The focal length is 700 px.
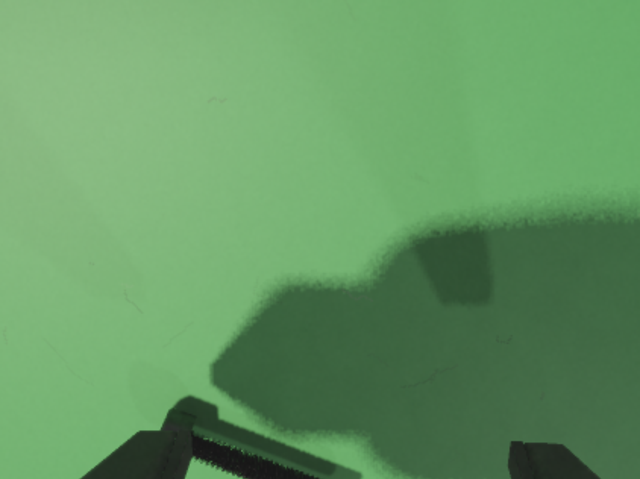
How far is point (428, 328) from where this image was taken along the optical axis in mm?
147

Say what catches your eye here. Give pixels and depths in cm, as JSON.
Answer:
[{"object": "bolt", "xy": [258, 467], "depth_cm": 15.3}]

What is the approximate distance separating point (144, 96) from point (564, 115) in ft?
0.259

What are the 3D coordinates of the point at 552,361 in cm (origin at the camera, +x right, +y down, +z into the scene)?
(4.9, 2.6, 14.8)

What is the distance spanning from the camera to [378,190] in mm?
136

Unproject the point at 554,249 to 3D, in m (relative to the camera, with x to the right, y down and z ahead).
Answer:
(0.047, 0.002, 0.139)

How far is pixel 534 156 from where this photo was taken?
5.21 inches

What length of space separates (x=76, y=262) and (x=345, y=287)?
55 millimetres

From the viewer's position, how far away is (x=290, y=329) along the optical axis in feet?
0.487

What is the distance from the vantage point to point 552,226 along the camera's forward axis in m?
0.137

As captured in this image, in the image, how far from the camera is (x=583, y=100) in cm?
12.8

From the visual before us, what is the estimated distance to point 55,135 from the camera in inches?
5.34

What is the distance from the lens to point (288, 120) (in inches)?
5.21
